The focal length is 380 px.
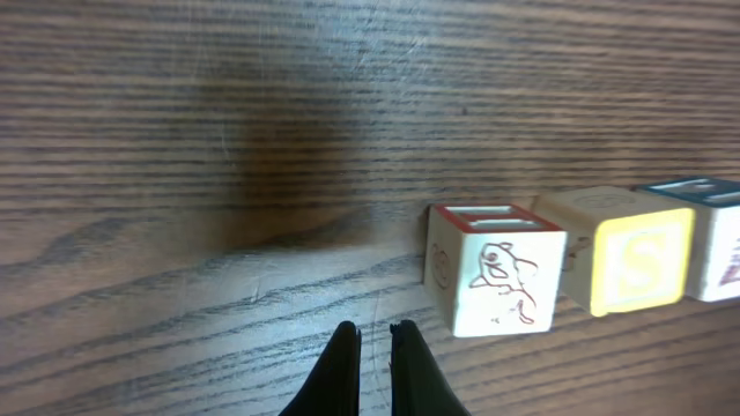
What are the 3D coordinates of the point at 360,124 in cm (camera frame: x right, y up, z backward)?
(-0.3, 2.5, -11.2)

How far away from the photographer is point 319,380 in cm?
6.5

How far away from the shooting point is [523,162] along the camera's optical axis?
0.408 ft

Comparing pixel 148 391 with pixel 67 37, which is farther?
pixel 148 391

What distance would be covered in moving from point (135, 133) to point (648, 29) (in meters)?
0.159

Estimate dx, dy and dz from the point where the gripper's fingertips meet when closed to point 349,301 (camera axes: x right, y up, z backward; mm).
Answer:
(-6, 2, -32)

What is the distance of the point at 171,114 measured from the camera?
0.340 ft

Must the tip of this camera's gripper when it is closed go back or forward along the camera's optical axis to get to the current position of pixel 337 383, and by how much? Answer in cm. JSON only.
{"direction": "back", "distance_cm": 3.1}

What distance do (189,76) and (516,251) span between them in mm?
100

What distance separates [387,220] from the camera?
4.81 inches

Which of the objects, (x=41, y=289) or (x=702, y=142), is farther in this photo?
(x=702, y=142)

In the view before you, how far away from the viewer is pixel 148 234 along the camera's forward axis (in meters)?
0.111

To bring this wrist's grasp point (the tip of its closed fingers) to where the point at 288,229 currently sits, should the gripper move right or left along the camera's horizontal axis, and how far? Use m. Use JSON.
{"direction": "left", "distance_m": 0.025}

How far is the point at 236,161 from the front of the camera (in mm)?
110

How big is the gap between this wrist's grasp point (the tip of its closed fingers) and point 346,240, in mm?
36

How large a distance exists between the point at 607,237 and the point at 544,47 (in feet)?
0.198

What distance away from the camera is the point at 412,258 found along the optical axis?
0.417ft

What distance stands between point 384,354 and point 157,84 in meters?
0.112

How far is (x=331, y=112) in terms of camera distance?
0.110 m

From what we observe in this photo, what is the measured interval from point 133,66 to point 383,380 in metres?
0.128

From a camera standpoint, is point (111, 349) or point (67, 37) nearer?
point (67, 37)

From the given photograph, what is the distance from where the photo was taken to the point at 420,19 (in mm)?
108

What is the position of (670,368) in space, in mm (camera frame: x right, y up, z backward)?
(129, -69, -160)

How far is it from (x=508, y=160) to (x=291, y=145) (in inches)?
2.74

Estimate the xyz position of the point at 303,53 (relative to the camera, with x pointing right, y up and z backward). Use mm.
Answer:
(-19, 44, -105)
